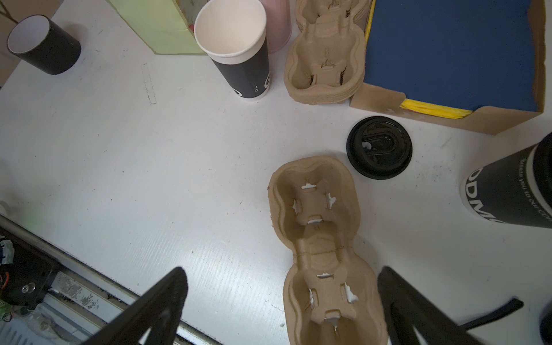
Answer false or true: the carrier @ <313, 203> is to the left of the lidded cup @ <507, 193>.
=> true
To centre the lidded cup @ <507, 193> in a zoomed-in view, which direction should the image itself be dragged, left or right?
=> left
